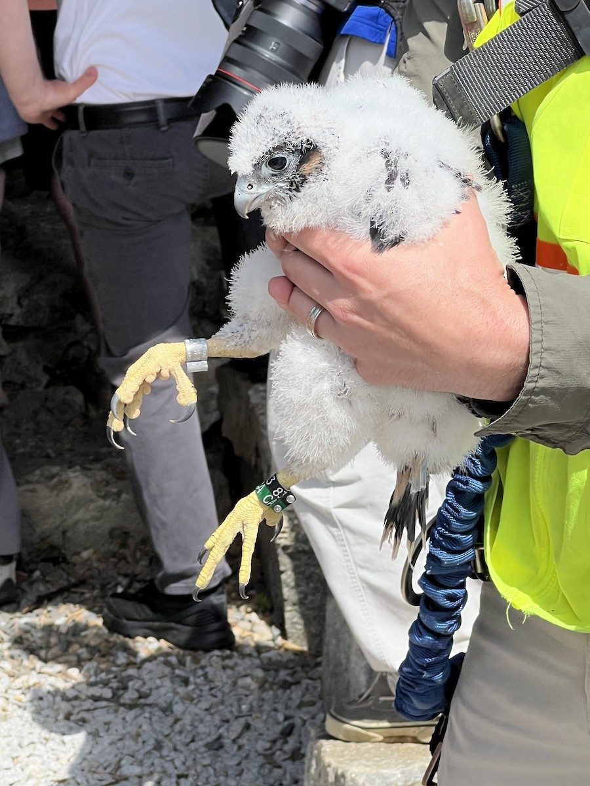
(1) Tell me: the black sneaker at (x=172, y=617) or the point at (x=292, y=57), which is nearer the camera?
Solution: Pretty sure it's the point at (x=292, y=57).
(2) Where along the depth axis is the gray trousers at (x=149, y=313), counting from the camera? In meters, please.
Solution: The gray trousers at (x=149, y=313) sits about 2.447 meters away.
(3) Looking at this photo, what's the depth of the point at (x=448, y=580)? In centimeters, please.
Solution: About 142.6 centimeters.
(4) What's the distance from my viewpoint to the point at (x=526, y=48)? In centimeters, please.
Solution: Around 122.7 centimeters.
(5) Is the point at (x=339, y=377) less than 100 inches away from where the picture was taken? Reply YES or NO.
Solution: YES.
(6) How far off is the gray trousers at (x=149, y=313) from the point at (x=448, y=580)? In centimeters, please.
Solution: Straight line: 117.3 centimeters.
